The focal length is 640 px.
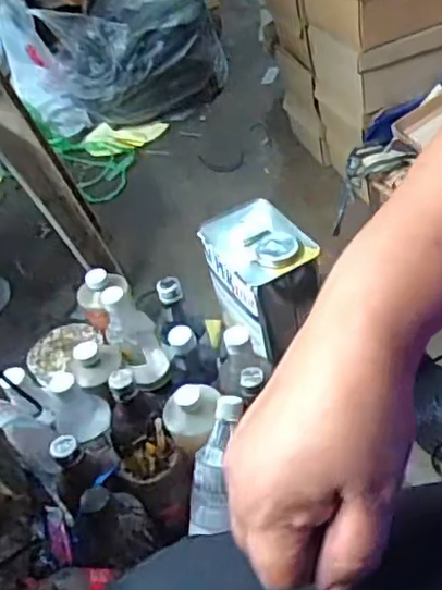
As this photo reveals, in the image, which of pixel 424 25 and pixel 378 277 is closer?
pixel 378 277

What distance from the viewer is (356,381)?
24.6 cm

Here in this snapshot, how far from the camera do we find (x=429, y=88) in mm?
1061

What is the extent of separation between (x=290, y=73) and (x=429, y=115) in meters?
0.345

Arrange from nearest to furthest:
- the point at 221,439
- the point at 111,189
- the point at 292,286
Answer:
the point at 221,439, the point at 292,286, the point at 111,189

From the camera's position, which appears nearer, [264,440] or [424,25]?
[264,440]

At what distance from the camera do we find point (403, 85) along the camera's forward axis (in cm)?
104.2

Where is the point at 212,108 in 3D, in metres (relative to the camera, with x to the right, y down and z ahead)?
(-0.014, -0.458, 1.609)

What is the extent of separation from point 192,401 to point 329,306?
52.3cm

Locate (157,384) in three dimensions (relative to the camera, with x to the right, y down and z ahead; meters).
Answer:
(-0.091, 0.135, 0.976)

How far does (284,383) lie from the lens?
0.268 meters

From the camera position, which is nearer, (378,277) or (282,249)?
(378,277)

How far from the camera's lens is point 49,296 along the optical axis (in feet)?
3.978

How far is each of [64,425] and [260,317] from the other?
0.892ft

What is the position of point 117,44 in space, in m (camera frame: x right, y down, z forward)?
(-0.219, -0.545, 1.459)

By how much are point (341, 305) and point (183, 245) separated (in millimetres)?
983

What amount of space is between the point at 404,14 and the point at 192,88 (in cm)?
69.9

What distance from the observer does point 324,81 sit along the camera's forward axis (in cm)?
115.4

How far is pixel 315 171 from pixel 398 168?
0.915ft

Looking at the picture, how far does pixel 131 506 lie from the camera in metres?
0.715

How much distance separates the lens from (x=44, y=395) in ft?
2.691

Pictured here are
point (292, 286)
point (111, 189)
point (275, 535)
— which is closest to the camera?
point (275, 535)

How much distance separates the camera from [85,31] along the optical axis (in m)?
1.435
